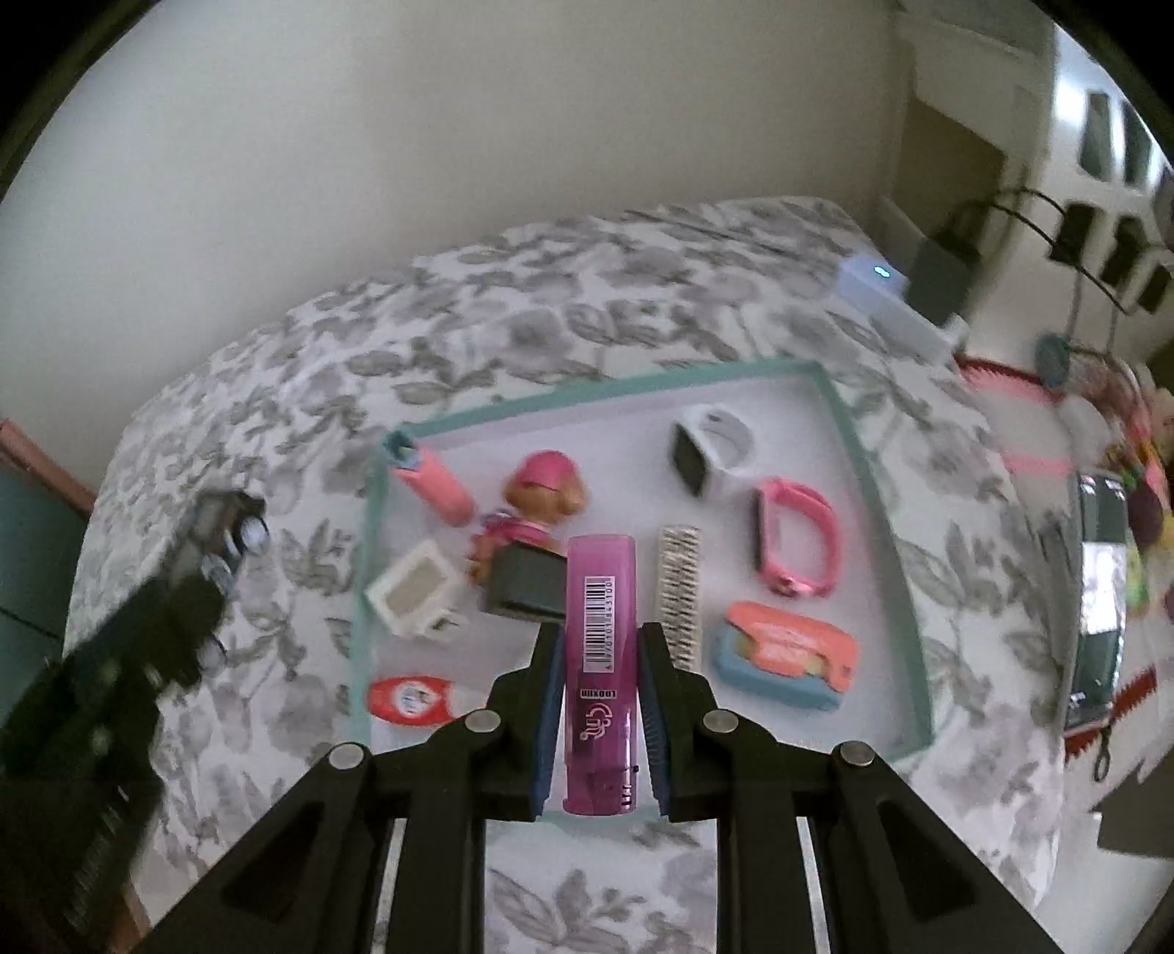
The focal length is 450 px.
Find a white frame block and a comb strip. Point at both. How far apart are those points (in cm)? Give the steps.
White frame block: at (415, 588), depth ≈ 22.9 cm
Comb strip: at (679, 588), depth ≈ 21.7 cm
Offset across the image ≈ 13.8 cm
Depth offset = 22.9 - 21.7 = 1.2 cm
Straight-line distance = sqrt(offset across the image^2 + depth offset^2) = sqrt(13.8^2 + 1.2^2) = 13.9 cm
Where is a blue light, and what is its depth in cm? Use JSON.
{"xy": [877, 279], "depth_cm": 27.4}
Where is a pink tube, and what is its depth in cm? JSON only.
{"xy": [434, 481], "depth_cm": 22.5}
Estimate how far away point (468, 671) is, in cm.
23.2
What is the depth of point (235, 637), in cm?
27.1
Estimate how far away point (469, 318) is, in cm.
36.0
